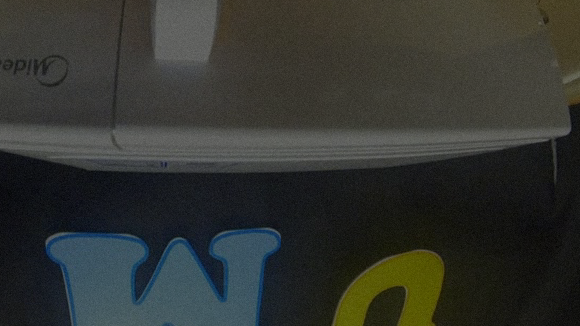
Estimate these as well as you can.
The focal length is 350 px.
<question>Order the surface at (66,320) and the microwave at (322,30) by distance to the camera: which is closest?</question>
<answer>The microwave at (322,30)</answer>
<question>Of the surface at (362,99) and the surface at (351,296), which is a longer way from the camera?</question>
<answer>The surface at (351,296)</answer>
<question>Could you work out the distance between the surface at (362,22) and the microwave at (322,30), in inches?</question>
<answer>0.8 in</answer>
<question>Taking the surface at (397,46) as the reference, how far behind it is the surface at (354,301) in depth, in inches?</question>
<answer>18.2 in</answer>
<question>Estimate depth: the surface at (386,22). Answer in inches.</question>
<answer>5.5 in</answer>
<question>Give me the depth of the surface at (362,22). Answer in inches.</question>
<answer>5.3 in</answer>
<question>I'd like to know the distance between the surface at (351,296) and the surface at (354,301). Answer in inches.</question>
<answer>0.7 in</answer>
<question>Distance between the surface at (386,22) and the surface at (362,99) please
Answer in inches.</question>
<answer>1.8 in</answer>
